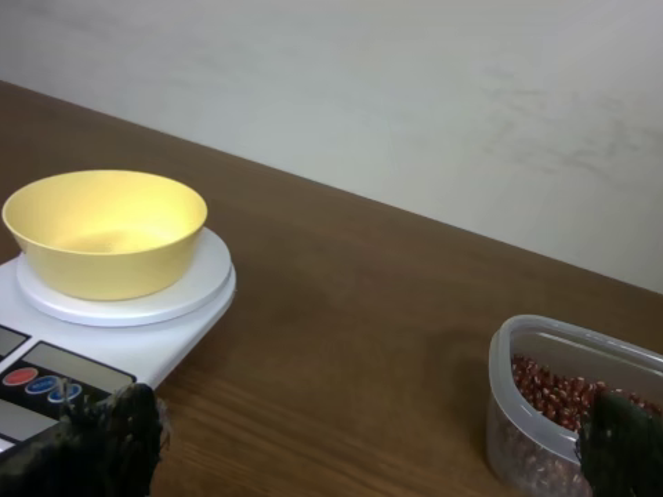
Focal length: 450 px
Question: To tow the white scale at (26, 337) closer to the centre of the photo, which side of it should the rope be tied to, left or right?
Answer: right

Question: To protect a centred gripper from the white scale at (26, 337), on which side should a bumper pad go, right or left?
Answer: left

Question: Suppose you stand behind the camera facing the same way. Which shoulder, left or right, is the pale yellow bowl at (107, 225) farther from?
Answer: right

